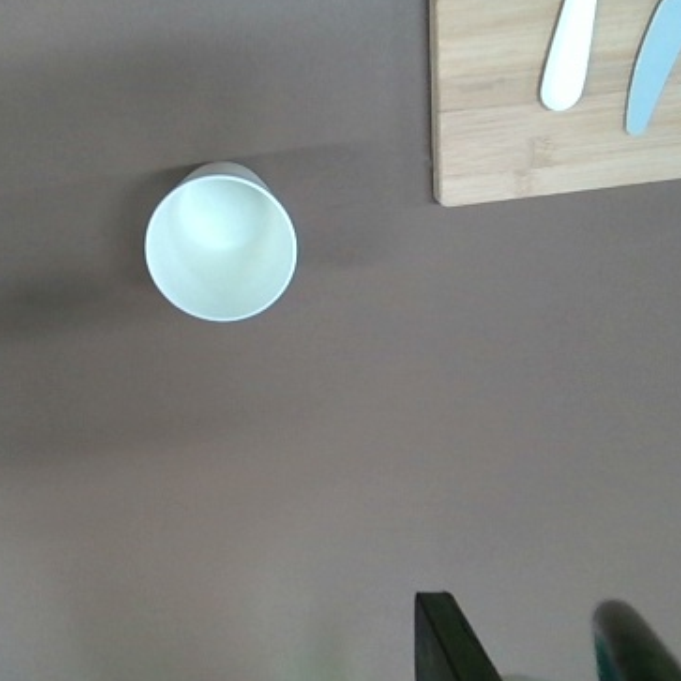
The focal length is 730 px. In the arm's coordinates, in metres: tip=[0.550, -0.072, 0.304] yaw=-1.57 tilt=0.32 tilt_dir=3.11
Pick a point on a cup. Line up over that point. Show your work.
Cup: pixel (220, 242)
Going straight down, the gripper lands at: (227, 227)
Gap right in the picture ≈ -0.004 m
Gap up in the picture ≈ -0.009 m
Picture right, in the arm's axes = (cos(yaw), sin(yaw)) = (cos(-1.57), sin(-1.57)) = (0.001, -1.000)
Picture up, in the arm's axes = (-sin(yaw), cos(yaw)) = (1.000, 0.001)
Move = gap right * picture right + gap up * picture up = -0.004 * (0.001, -1.000) + (-0.009) * (1.000, 0.001) = (-0.009, 0.004) m
Target = tip + move = (0.550, -0.072) + (-0.009, 0.004) = (0.541, -0.068) m
Length of the move = sqrt((-0.009)^2 + 0.004^2) = 0.010 m
Lined up before moving (within 0.02 m)? 0.010 < 0.02, so yes
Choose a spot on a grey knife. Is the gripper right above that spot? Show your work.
Grey knife: pixel (680, 8)
Going straight down, the gripper lands at: (227, 227)
Gap right in the picture ≈ 0.240 m
Gap up in the picture ≈ 0.119 m
Picture right, in the arm's axes = (cos(yaw), sin(yaw)) = (cos(-1.57), sin(-1.57)) = (0.001, -1.000)
Picture up, in the arm's axes = (-sin(yaw), cos(yaw)) = (1.000, 0.001)
Move = gap right * picture right + gap up * picture up = 0.240 * (0.001, -1.000) + 0.119 * (1.000, 0.001) = (0.119, -0.240) m
Target = tip + move = (0.550, -0.072) + (0.119, -0.240) = (0.669, -0.312) m
Length of the move = sqrt(0.119^2 + (-0.240)^2) = 0.268 m
Lined up (within 0.02 m)? 0.268 >= 0.02, so no
